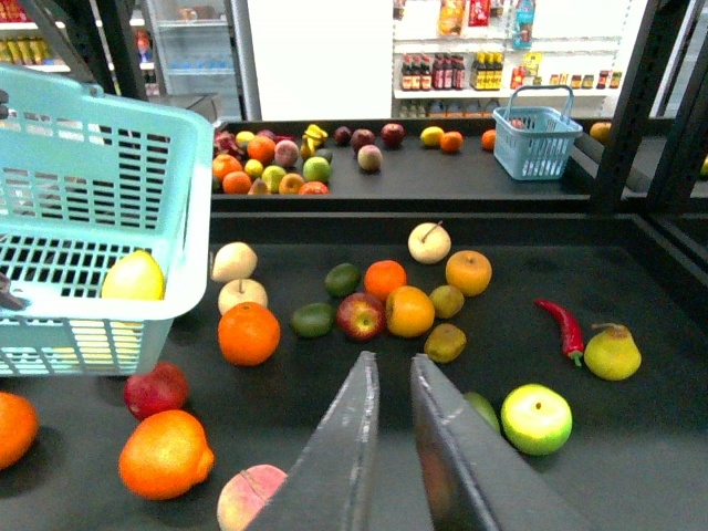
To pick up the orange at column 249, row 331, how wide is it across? 9.5 cm
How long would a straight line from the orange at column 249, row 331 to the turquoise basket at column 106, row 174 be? 28.8 cm
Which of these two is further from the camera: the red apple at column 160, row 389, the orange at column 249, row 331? the orange
